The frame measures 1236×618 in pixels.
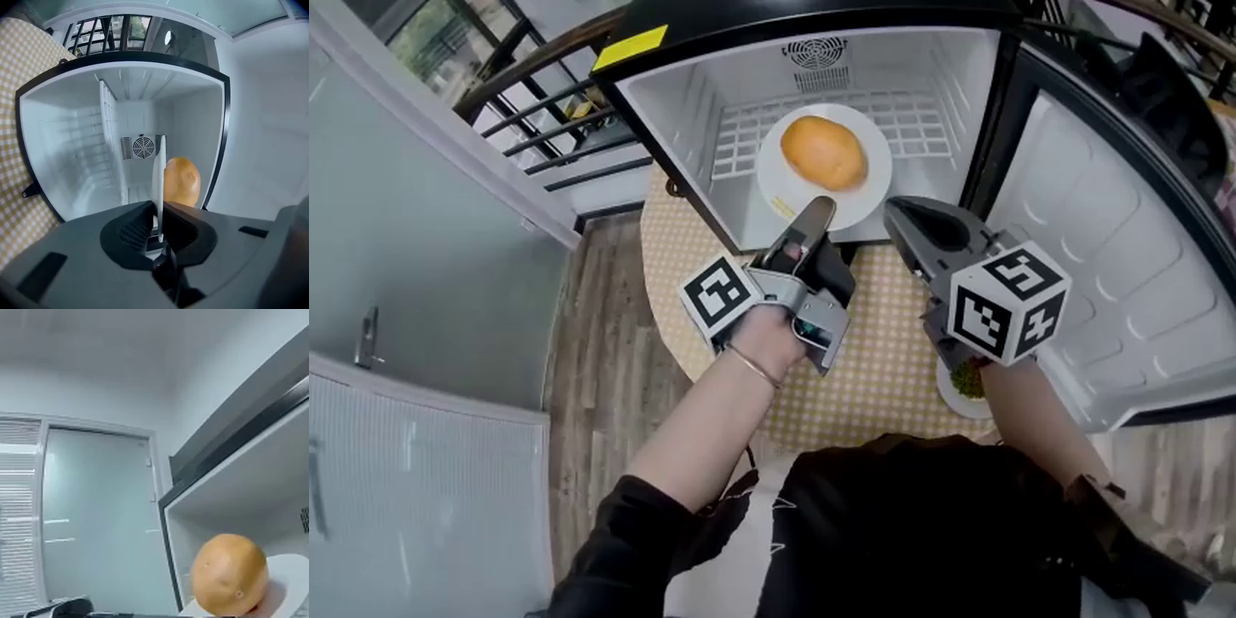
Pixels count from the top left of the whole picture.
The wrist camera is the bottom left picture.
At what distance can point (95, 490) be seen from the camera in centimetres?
177.4

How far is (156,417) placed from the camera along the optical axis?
7.429ft

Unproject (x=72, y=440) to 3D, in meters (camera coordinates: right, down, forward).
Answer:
(-0.694, -0.203, 1.892)

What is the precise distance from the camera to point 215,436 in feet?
6.041

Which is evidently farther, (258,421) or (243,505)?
(243,505)

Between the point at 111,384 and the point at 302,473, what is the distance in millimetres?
2251

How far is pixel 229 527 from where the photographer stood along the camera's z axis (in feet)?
1.341

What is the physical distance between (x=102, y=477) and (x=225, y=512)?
1.559 metres

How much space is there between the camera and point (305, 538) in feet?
0.990

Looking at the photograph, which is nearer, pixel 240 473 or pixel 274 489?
pixel 240 473

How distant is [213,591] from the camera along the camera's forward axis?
0.129 metres

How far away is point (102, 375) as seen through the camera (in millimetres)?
2259

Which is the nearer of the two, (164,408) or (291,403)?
(291,403)

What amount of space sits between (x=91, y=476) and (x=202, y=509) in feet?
5.138

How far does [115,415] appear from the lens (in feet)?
6.887

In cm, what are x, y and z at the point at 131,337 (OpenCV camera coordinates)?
(-35.4, -154.8, 263.4)

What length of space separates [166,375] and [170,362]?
0.169 meters
